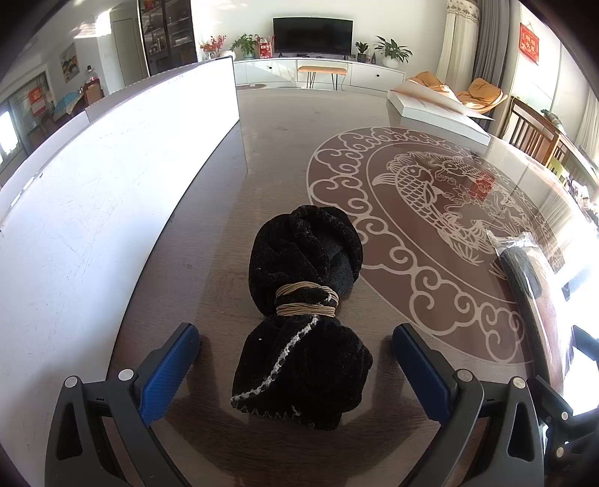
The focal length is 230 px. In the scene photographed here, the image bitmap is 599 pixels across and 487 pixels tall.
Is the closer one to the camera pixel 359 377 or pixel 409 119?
pixel 359 377

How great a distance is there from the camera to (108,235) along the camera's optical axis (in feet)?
0.328

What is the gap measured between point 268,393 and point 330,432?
0.044 m

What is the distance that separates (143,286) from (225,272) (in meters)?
0.060

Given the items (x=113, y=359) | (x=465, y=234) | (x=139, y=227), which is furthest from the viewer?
(x=465, y=234)

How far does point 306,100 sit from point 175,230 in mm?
342

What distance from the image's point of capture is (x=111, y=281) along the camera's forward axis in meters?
0.105

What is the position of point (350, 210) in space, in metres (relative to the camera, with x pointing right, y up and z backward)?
(0.043, 0.037, -0.167)

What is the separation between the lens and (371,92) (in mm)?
1992

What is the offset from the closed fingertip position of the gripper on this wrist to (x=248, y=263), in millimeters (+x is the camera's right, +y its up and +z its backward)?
(-28, 32, -10)

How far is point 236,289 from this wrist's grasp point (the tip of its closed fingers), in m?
0.037

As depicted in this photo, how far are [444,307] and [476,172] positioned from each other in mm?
232

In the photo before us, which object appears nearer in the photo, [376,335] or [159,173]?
[376,335]

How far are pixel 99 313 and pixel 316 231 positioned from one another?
0.423ft

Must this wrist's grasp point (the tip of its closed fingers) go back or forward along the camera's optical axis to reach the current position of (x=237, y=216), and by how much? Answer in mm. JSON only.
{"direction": "forward", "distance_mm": 35}

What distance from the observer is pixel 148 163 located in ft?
0.411

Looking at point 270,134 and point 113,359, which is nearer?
point 113,359

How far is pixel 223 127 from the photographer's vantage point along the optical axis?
0.239 m

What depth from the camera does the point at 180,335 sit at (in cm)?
9.2

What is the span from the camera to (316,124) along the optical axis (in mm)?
267

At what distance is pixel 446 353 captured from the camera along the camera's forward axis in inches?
4.07

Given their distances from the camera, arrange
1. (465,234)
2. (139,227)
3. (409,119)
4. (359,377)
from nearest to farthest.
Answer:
(359,377) → (139,227) → (465,234) → (409,119)

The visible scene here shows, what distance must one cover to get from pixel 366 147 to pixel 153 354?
265mm

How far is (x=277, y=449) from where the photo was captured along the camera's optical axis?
0.081 metres

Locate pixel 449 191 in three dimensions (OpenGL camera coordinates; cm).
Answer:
(15.8, 7.0, -18.8)

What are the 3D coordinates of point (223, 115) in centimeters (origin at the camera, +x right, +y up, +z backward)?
(-8.4, 17.6, -23.1)

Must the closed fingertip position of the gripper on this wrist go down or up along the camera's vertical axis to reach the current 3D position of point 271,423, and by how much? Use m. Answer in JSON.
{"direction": "down", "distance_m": 0.042}
